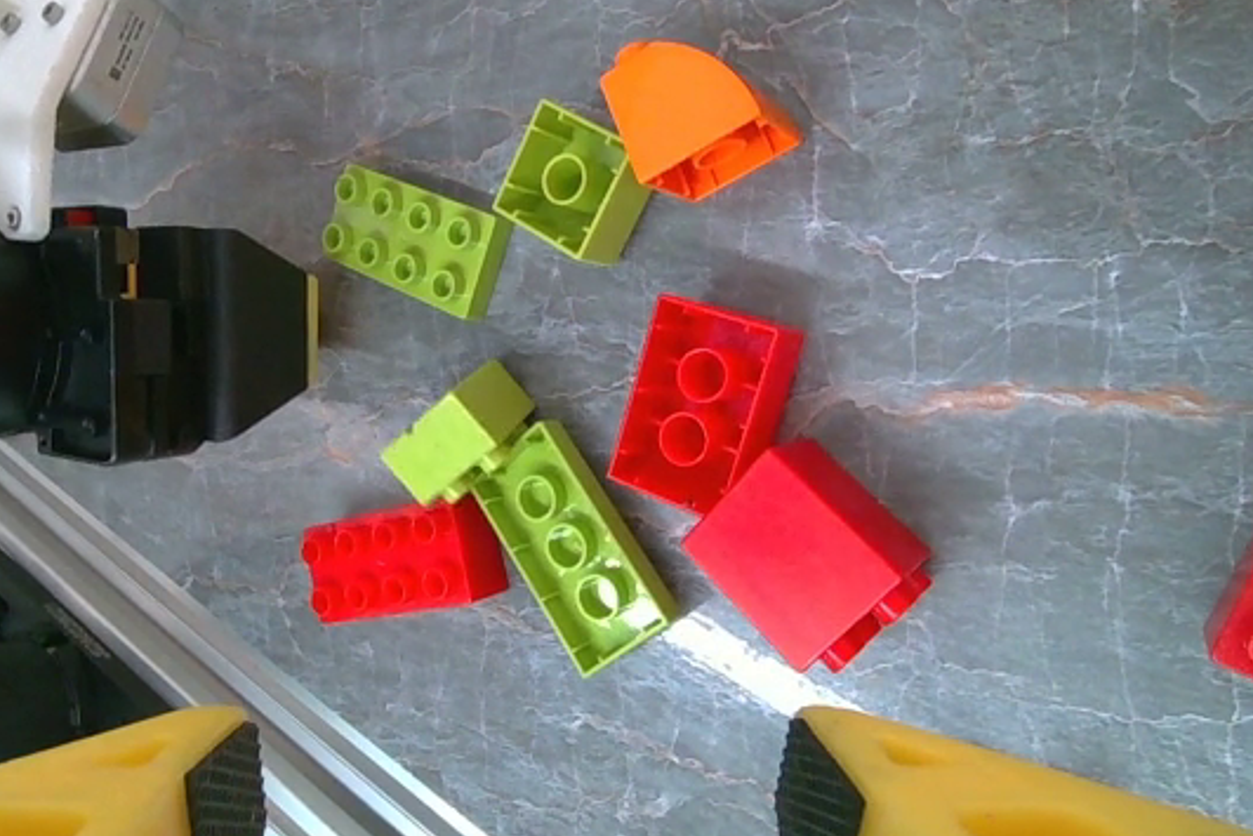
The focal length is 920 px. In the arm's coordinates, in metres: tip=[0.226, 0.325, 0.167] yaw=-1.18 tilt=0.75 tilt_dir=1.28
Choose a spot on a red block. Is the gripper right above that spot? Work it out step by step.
Red block: at (806, 552)
Where the gripper would land: (855, 567)
Error right in the picture ≈ -0.011 m
Error up in the picture ≈ 0.002 m
Picture right, in the arm's axes = (cos(yaw), sin(yaw)) = (cos(-1.18), sin(-1.18)) = (0.381, -0.925)
Picture up, in the arm's axes = (-sin(yaw), cos(yaw)) = (0.925, 0.381)
Move = error right × picture right + error up × picture up = -0.011 × (0.381, -0.925) + 0.002 × (0.925, 0.381) = (-0.002, 0.011) m
Goal = tip + move = (0.226, 0.325) + (-0.002, 0.011) = (0.224, 0.336) m
Length of the move = √((-0.002)² + 0.011²) = 0.011 m
Lined up (within 0.02 m)? 0.011 < 0.02, so yes
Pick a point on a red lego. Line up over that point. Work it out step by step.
Red lego: at (403, 561)
Where the gripper would land: (855, 567)
Error right in the picture ≈ -0.135 m
Error up in the picture ≈ -0.015 m
Picture right, in the arm's axes = (cos(yaw), sin(yaw)) = (cos(-1.18), sin(-1.18)) = (0.381, -0.925)
Picture up, in the arm's axes = (-sin(yaw), cos(yaw)) = (0.925, 0.381)
Move = error right × picture right + error up × picture up = -0.135 × (0.381, -0.925) + (-0.015) × (0.925, 0.381) = (-0.065, 0.119) m
Goal = tip + move = (0.226, 0.325) + (-0.065, 0.119) = (0.161, 0.444) m
Length of the move = √((-0.065)² + 0.119²) = 0.136 m
Already lined up (within 0.02 m)? 0.136 ≥ 0.02, so no
